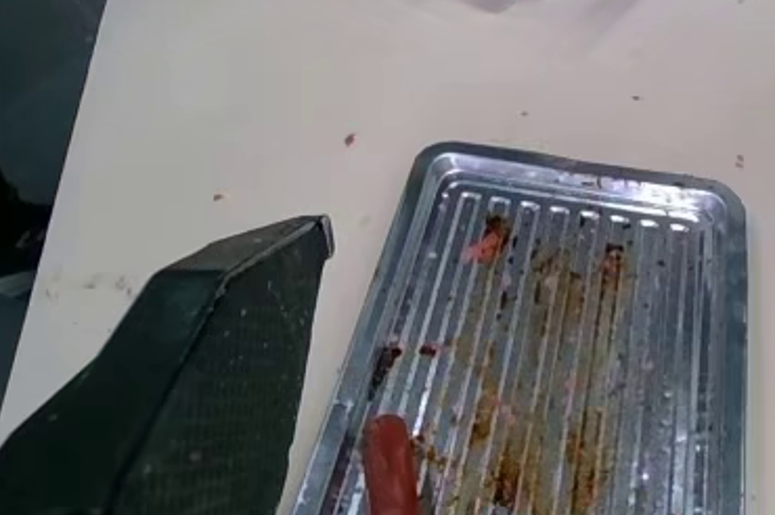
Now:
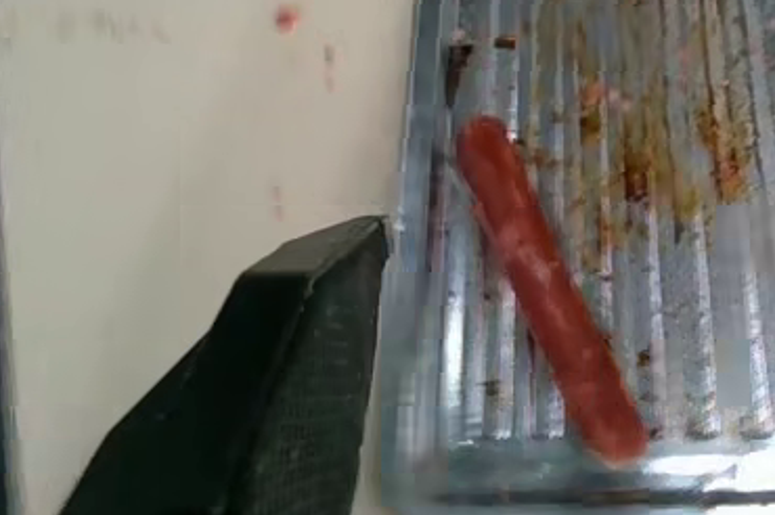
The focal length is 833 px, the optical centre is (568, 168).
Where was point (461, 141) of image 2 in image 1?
[367, 433]
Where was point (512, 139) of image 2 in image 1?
[413, 435]
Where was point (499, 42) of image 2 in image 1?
[423, 350]
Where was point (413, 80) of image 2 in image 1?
[346, 373]
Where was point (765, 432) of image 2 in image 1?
out of view
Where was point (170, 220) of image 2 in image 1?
hidden
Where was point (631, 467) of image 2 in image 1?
out of view
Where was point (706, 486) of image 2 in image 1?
out of view
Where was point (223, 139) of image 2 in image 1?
hidden
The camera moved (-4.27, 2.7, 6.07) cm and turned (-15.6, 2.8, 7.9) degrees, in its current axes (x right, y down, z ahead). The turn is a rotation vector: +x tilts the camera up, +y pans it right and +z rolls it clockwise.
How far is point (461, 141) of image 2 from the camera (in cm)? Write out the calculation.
In image 1: (367, 433)
Lens distortion: small
With the camera's turn undone = (367, 433) rotated by (15.6, -2.8, -7.9) degrees = (356, 227)
Disparity in x = 356 - 461 = -105 px
Pixels from centre = 356 - 568 = -212 px
Depth = (focal length * move right - pixels from centre * move ahead) / disparity = (833 * (-4.27) - (-212) * 6.07) / (-105) = (-3556.91 - (-1286.84)) / (-105) = -2270.07 / (-105) = 21.6 cm
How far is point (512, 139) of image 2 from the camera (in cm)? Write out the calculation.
In image 1: (413, 435)
Lens distortion: small
With the camera's turn undone = (413, 435) rotated by (15.6, -2.8, -7.9) degrees = (401, 222)
Disparity in x = 401 - 512 = -111 px
Pixels from centre = 401 - 568 = -167 px
Depth = (focal length * move right - pixels from centre * move ahead) / disparity = (833 * (-4.27) - (-167) * 6.07) / (-111) = (-3556.91 - (-1013.69)) / (-111) = -2543.22 / (-111) = 22.9 cm
